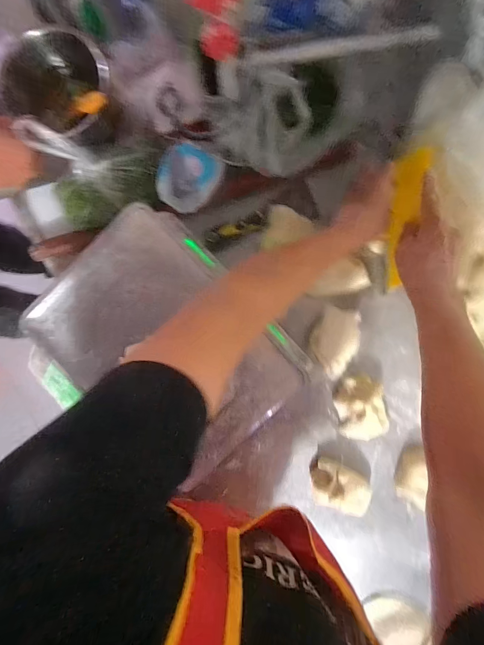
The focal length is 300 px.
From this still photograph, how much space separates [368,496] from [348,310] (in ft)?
0.97

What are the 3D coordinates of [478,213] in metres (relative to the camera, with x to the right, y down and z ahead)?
(0.313, -0.144, 0.397)

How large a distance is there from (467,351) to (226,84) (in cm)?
43.3

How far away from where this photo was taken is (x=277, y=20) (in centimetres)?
38.5

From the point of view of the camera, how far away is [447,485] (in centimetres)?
28.3

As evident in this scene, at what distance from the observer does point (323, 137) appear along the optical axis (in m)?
0.48

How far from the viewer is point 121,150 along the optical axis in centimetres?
46.9

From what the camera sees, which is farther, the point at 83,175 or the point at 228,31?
the point at 83,175

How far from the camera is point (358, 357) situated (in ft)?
1.62

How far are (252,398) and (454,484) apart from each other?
9.11 inches

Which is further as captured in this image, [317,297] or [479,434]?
[317,297]

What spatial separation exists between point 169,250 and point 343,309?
281mm

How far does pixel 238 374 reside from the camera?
40.8 centimetres

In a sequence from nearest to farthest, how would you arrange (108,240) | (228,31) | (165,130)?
(228,31)
(108,240)
(165,130)

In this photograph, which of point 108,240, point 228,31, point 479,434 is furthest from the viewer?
point 108,240

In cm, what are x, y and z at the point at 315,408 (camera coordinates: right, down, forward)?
(12.4, 14.6, 50.6)

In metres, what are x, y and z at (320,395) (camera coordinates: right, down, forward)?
(0.132, 0.123, 0.504)

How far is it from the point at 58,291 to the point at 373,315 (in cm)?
47.8

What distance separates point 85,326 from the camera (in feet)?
1.37

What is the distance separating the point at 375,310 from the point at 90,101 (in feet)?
1.73

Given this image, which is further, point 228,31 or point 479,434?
point 479,434

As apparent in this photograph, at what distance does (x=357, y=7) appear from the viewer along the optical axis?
1.198 ft

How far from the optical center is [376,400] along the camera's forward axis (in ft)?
1.52
